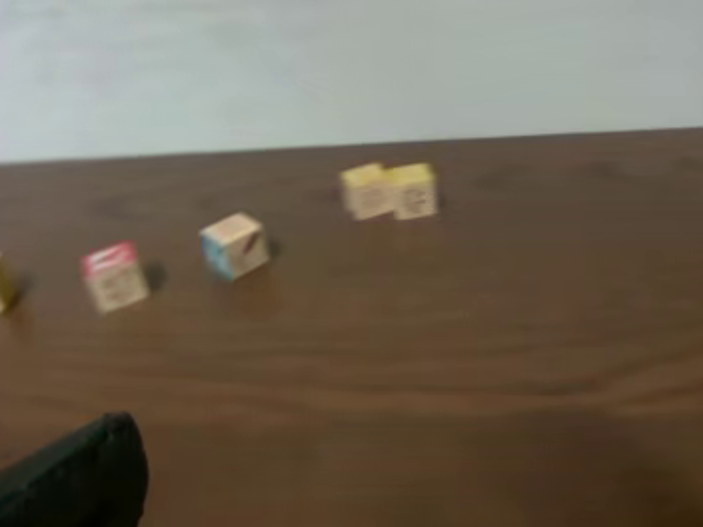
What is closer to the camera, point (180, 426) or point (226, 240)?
point (180, 426)

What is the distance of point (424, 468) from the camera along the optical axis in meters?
0.30

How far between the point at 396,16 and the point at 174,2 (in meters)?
0.19

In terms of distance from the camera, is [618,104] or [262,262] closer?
[262,262]

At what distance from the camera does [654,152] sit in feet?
1.70

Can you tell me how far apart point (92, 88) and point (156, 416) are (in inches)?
15.07

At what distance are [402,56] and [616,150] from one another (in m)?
0.20

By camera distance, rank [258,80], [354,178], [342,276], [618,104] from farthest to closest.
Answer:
[258,80] → [618,104] → [354,178] → [342,276]

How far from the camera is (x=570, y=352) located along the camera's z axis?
1.115 feet

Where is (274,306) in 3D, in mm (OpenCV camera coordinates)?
(-46, 26, 418)

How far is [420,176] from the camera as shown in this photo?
46.9 cm

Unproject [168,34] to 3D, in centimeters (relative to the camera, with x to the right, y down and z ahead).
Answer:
(-15.6, -19.9, 58.1)

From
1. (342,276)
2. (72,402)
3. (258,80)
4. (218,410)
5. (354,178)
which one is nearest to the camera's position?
(218,410)

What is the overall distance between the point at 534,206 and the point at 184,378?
0.27 meters

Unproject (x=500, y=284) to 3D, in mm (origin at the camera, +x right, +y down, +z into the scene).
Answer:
(94, 13, 401)

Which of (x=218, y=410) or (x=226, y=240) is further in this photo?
(x=226, y=240)

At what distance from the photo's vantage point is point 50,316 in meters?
0.45

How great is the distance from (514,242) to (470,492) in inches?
7.92

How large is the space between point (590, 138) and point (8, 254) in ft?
1.58

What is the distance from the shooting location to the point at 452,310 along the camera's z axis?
38.8 cm

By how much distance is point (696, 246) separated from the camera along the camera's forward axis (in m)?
0.40

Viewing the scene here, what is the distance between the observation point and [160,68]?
1.969ft

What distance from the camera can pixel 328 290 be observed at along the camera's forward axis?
424mm
